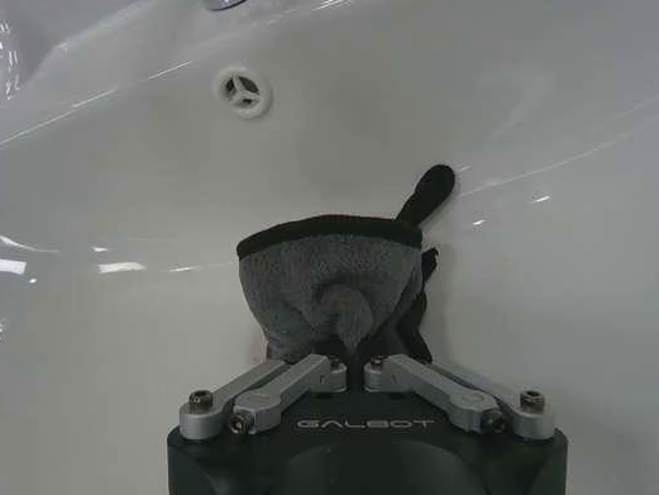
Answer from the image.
What's the distance to the spot at pixel (630,198) from the camera position? approx. 8.4 inches
What's the distance to the spot at pixel (405,193) from the camera position? approx. 10.3 inches
What's the distance to the spot at pixel (219,365) from the camera position? approx. 11.2 inches
What's the distance to the spot at pixel (368,103) from the camera position? approx. 9.2 inches
What's the distance to the spot at pixel (296,67) from the camera position? approx. 9.1 inches
What's the distance to the spot at pixel (138,33) from the camera position? approx. 11.4 inches
How far is the spot at pixel (332,61) from me, looking through this camera? approx. 8.8 inches
How far is the spot at pixel (368,103) to the spot at pixel (332,61)? approx. 1.0 inches
